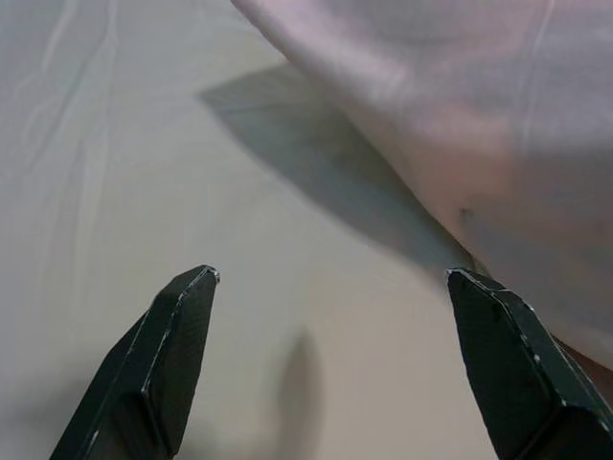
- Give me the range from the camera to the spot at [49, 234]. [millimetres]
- The spot at [49, 234] sits about 221 mm away.
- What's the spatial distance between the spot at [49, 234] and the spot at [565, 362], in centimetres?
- Roughly 24.7 cm in a straight line.
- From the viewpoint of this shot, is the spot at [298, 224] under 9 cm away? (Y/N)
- N
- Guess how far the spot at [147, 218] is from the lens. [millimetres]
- Somewhere near 225 mm.
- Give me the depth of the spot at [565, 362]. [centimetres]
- Roughly 6.9 cm.
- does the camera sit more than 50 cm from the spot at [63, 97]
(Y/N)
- N
